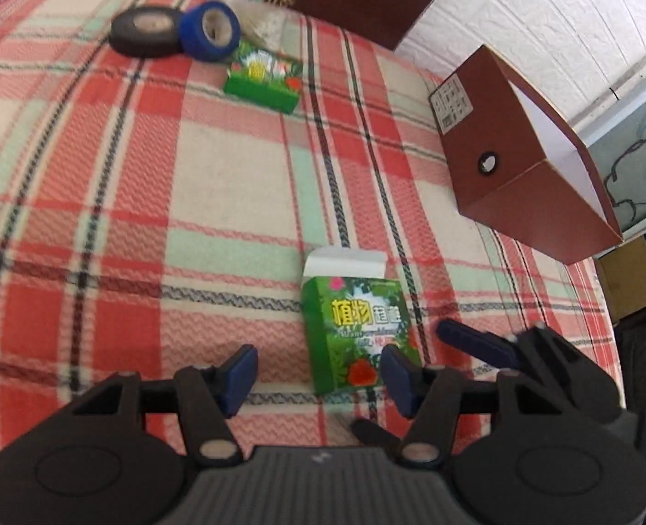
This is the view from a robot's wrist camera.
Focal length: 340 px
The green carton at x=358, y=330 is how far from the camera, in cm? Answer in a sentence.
The green carton at x=358, y=330 appears at a camera distance of 17.2 cm.
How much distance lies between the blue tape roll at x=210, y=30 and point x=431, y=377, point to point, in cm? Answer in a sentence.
Measured in 3D, the distance from the blue tape roll at x=210, y=30 to point x=431, y=377 is 29.0 cm.
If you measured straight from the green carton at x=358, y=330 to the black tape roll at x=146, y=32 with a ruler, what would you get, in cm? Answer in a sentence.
A straight line from the green carton at x=358, y=330 to the black tape roll at x=146, y=32 would be 27.9 cm long.
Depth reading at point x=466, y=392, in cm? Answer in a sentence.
Point x=466, y=392 appears at a camera distance of 8.7 cm.
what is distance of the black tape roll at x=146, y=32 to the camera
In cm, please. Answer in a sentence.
The black tape roll at x=146, y=32 sits 20.6 cm from the camera.
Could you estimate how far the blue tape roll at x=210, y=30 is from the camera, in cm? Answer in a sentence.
Looking through the camera, the blue tape roll at x=210, y=30 is about 22.5 cm away.
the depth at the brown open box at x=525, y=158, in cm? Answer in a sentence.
In camera coordinates, the brown open box at x=525, y=158 has a depth of 24.9 cm.
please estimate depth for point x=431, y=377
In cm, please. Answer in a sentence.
From the viewpoint of this photo, point x=431, y=377 is 9.9 cm away.
